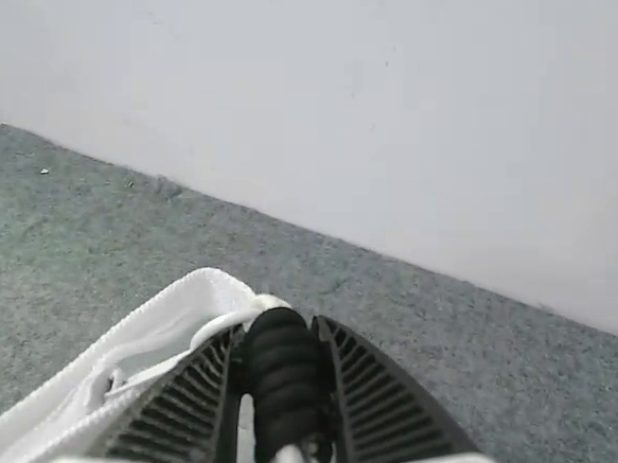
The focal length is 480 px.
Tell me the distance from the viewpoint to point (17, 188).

About 544 millimetres.

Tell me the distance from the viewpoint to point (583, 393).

About 339 millimetres.

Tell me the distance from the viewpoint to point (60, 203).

About 521 millimetres.

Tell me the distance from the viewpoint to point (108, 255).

About 457 millimetres.

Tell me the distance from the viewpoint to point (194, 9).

About 380 millimetres.

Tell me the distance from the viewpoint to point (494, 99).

About 334 millimetres.

